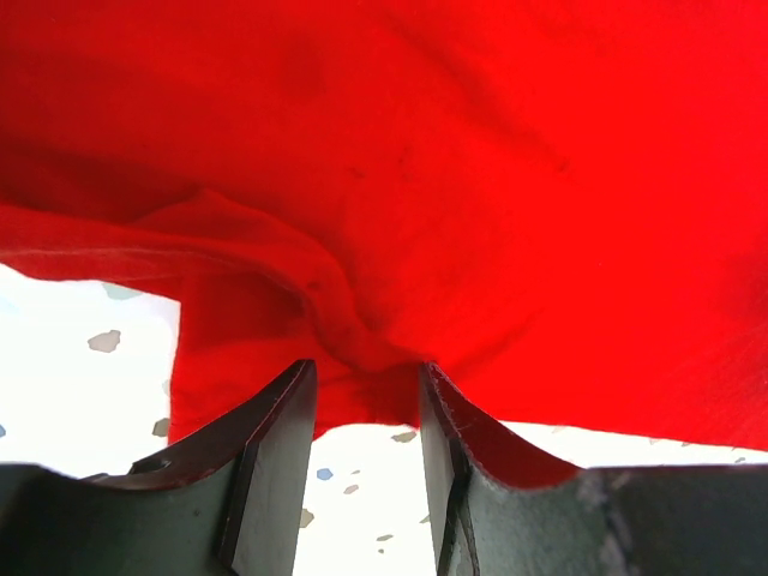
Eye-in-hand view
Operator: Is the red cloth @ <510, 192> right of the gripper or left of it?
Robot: I'm going with right.
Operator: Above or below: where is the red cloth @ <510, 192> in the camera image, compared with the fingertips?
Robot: In the camera image, the red cloth @ <510, 192> is above the fingertips.
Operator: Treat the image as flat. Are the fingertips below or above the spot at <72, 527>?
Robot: The fingertips appear above the spot at <72, 527> in the image.
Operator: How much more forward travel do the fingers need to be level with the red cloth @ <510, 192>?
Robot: Roughly 6.4 centimeters ahead of the tips.
